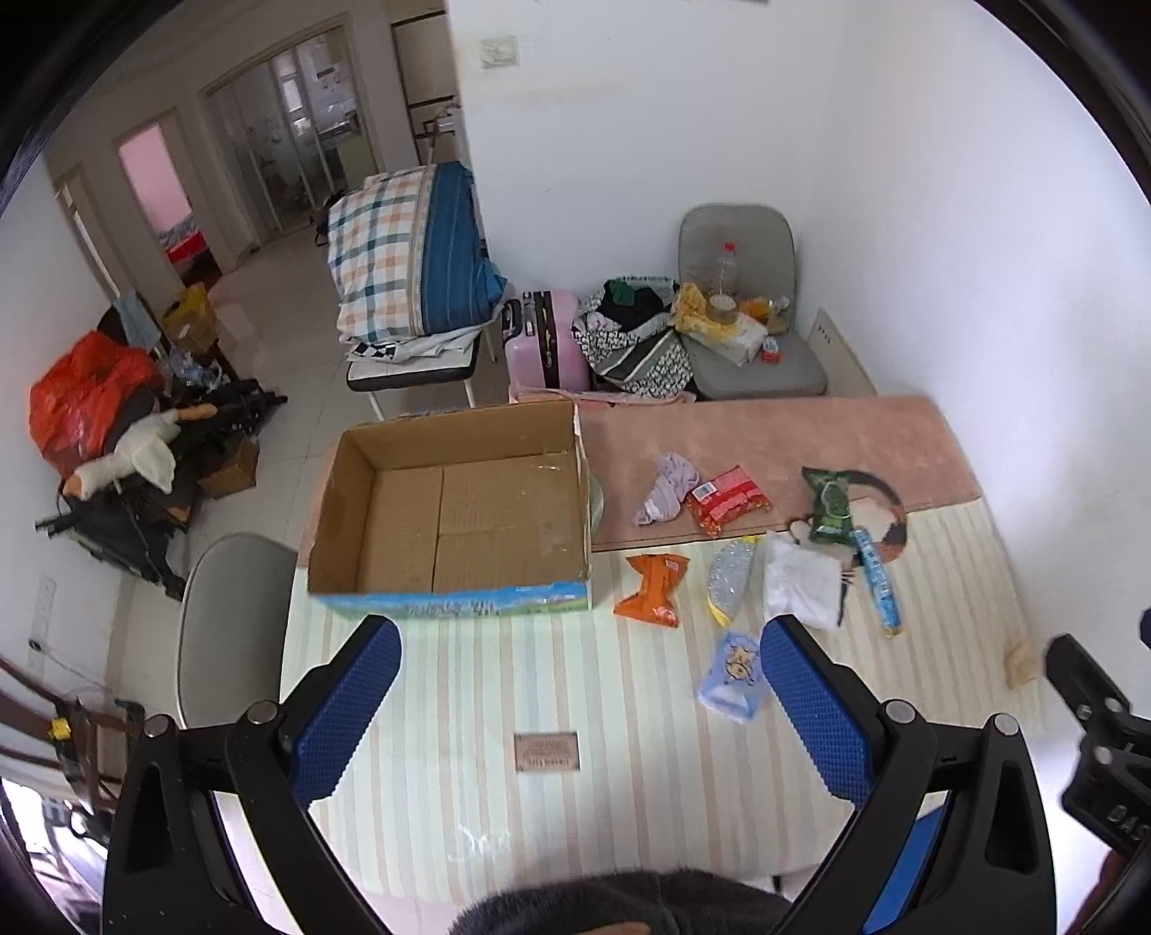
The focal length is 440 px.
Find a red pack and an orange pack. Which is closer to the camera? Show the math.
Red pack: at (727, 500), depth ≈ 57.1 cm
Orange pack: at (652, 590), depth ≈ 49.4 cm
Compare the depths: 49.4 < 57.1
Closer: orange pack
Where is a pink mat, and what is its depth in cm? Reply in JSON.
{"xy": [756, 439], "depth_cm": 65.9}
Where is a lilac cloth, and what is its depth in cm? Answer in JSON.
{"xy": [666, 490], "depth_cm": 56.8}
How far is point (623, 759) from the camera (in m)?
0.436
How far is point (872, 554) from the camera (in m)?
0.527
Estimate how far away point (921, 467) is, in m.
0.616
